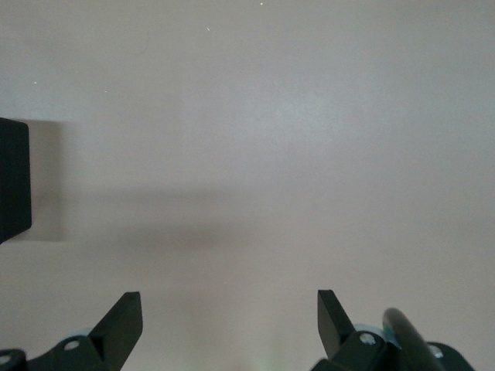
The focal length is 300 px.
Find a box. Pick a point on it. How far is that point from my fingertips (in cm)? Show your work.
Where the fingertips would meet: at (229, 295), depth ≈ 16.4 cm
Box: at (14, 178), depth ≈ 56.0 cm
Forward = object depth - fingertip depth = 56.0 - 16.4 = 39.6 cm
Right of the fingertips ≈ -43.4 cm
Down from the fingertips ≈ -7.6 cm
Distance = √(forward² + right² + down²) = √(39.6² + (-43.4)² + (-7.6)²) = 59.2 cm
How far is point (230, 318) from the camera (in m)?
0.67
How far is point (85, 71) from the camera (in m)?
0.59
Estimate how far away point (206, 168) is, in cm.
62.2
